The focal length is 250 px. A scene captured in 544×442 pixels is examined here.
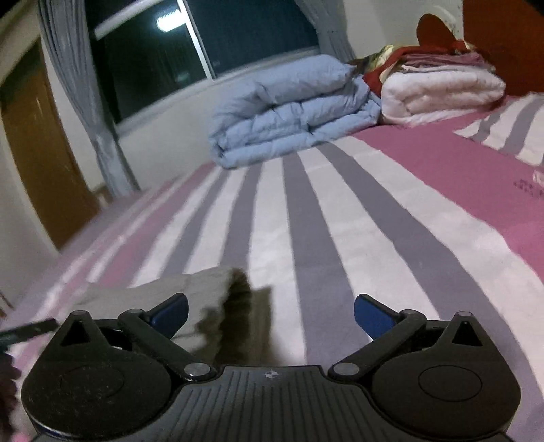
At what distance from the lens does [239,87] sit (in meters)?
0.69

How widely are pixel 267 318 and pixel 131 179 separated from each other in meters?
1.76

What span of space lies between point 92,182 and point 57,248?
92.5 cm

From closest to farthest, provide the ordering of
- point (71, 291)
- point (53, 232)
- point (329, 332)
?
point (329, 332)
point (71, 291)
point (53, 232)

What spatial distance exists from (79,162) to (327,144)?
1910 mm

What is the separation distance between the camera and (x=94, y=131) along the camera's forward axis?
53.11 inches

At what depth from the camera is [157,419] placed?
0.04 m

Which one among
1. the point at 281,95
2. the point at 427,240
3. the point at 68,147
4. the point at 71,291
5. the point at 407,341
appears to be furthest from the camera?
the point at 68,147

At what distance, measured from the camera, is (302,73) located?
0.63 metres

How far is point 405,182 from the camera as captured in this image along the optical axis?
37.7 cm

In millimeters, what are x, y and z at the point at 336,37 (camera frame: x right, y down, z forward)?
(413, -1243, 1192)

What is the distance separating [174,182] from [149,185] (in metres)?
0.86

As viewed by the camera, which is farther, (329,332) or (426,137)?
(426,137)

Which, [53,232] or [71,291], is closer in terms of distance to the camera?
[71,291]

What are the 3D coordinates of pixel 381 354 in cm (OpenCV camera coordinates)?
(3.2, 3.4, 6.2)

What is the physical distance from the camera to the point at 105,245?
0.67 meters

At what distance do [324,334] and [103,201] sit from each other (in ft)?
6.69

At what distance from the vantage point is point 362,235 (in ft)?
1.00

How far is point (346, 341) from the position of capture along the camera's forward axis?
19.2 cm

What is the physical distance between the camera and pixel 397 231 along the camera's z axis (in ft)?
0.95

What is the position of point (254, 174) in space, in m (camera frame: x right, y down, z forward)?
(-0.045, -0.164, 0.665)

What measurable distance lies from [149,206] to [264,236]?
61.6cm
